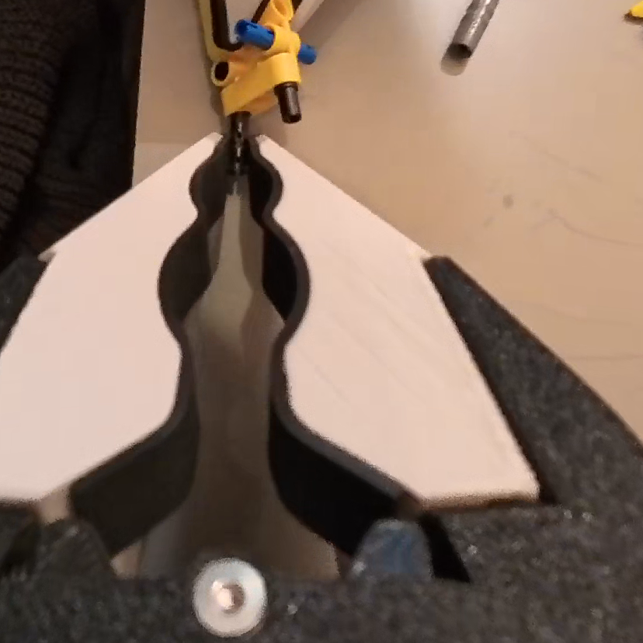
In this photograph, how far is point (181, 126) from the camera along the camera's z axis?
15.4 cm

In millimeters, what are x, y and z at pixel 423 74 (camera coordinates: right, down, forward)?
(27, -69, 166)

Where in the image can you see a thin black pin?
(238,155)

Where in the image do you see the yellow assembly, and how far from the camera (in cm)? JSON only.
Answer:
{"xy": [255, 71], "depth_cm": 13.6}

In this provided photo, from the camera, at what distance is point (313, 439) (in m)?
0.07

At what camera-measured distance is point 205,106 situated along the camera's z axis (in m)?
0.16

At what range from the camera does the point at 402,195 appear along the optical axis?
0.16 m

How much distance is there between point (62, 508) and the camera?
0.07m

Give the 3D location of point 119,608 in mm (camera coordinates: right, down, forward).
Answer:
(-17, 23, 55)

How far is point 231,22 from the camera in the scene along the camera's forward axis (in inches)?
5.26

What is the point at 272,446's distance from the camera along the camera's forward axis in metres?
0.08

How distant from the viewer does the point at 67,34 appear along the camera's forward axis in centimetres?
15.0
